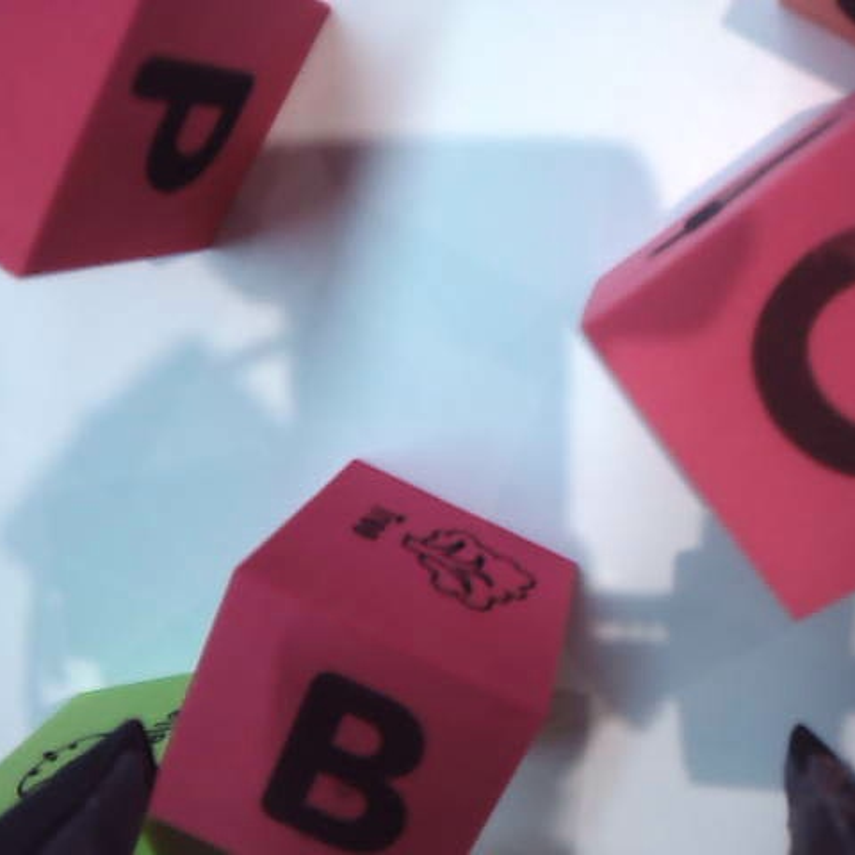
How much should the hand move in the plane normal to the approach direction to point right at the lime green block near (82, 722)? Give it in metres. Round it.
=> 0.09 left, then 0.06 down
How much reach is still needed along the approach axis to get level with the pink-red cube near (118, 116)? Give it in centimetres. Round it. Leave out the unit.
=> 5
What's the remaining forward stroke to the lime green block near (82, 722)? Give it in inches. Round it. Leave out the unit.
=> 2
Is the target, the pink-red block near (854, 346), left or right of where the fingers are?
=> right
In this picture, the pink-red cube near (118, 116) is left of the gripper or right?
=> left
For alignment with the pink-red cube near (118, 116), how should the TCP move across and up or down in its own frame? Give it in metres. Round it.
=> 0.05 left, then 0.06 up
